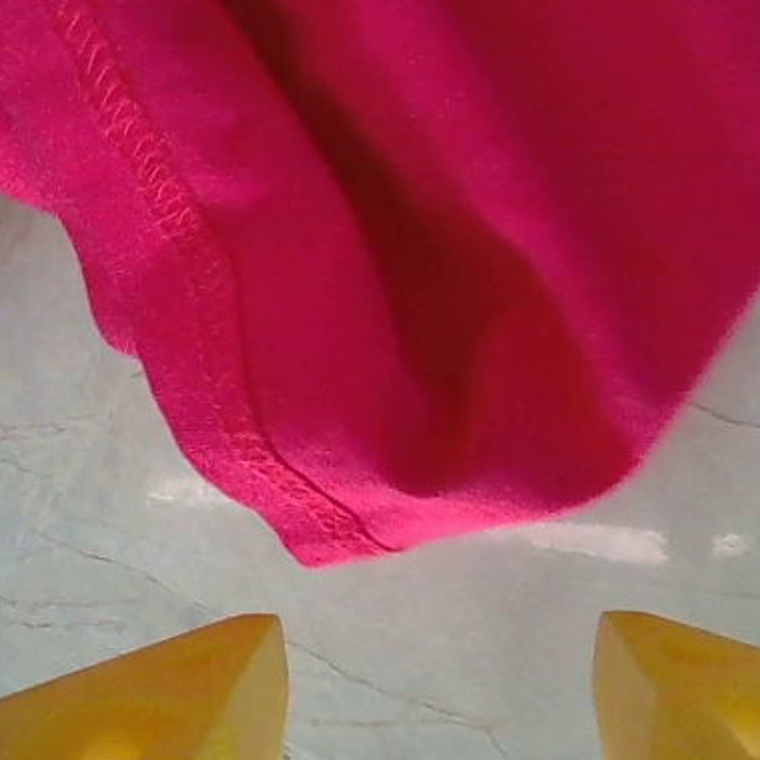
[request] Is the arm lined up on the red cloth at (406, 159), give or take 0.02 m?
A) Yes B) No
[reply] B) No
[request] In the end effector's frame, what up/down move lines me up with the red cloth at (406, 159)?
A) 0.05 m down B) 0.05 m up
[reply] B) 0.05 m up
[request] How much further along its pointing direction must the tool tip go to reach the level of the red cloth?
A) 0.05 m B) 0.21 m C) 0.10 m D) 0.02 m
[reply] A) 0.05 m
